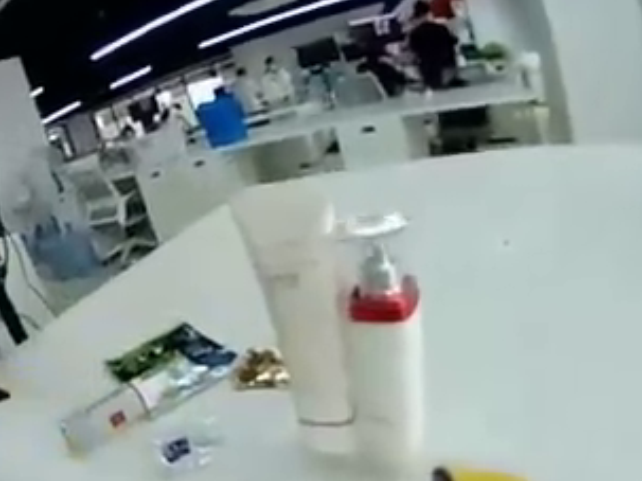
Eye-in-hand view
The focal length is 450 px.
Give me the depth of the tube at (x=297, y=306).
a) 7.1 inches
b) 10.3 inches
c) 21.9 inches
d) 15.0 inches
b
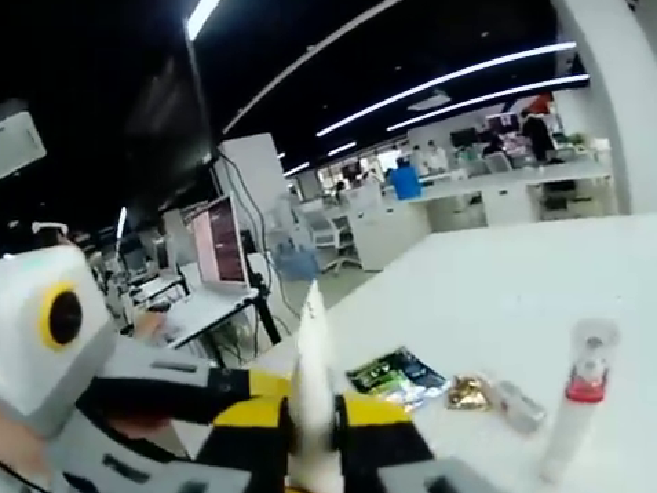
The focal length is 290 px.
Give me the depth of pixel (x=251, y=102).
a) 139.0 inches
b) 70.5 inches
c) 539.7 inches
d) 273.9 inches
a
